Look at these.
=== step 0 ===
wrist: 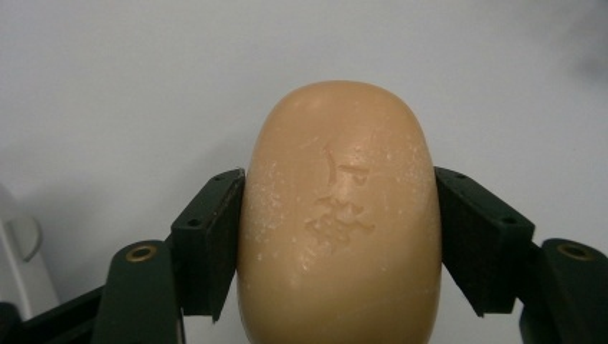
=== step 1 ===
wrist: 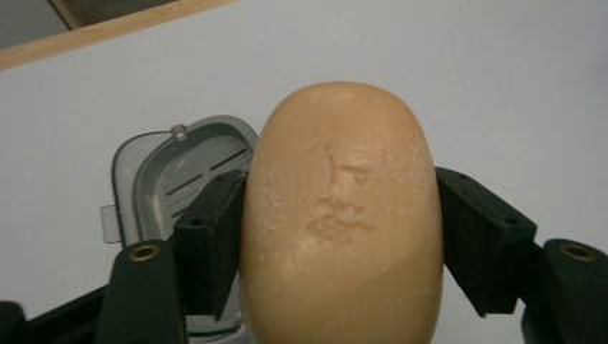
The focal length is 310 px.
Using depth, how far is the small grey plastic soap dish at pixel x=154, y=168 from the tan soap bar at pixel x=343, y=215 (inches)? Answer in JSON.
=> {"answer_in": 6.4}
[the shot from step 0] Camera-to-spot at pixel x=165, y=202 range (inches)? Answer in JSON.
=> {"answer_in": 6.8}
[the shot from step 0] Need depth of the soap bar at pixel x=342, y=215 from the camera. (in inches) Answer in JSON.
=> {"answer_in": 2.9}
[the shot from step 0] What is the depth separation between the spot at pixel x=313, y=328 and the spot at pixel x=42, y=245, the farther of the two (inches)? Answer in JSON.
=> {"answer_in": 3.8}
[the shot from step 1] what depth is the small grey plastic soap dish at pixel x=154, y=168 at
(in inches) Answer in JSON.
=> {"answer_in": 7.7}
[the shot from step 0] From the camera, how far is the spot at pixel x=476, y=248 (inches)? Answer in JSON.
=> {"answer_in": 2.9}
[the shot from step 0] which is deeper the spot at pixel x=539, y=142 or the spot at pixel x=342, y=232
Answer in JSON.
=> {"answer": "spot at pixel x=539, y=142"}
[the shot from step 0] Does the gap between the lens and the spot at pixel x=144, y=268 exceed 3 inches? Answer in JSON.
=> {"answer": false}
